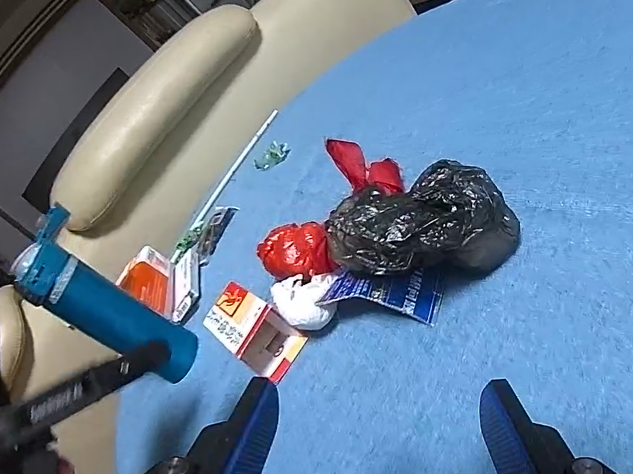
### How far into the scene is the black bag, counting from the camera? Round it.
24 centimetres

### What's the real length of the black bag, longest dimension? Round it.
12 centimetres

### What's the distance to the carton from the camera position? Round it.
31 centimetres

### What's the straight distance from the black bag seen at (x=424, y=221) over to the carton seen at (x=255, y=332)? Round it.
15 centimetres

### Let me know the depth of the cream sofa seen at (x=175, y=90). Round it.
64 centimetres

